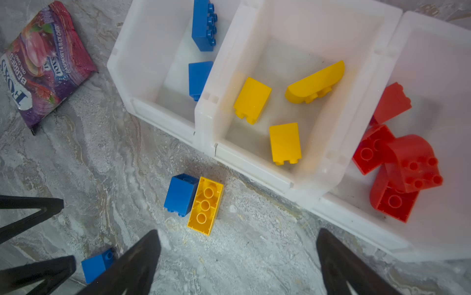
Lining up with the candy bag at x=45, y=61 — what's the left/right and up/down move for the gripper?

28.6 cm to the left / 8.1 cm up

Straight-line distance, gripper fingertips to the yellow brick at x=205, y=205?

12.8 cm

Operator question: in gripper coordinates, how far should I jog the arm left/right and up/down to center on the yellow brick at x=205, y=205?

4.1 cm to the left / 7.4 cm down

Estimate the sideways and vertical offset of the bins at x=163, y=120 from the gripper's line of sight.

9.1 cm to the left / 2.1 cm up

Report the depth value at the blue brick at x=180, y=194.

21.0 cm

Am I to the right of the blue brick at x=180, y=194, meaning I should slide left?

yes

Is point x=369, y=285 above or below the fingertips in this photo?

below

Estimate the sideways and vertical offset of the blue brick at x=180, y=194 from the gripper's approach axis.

7.2 cm to the left / 5.8 cm down

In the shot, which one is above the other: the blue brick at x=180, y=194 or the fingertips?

the blue brick at x=180, y=194

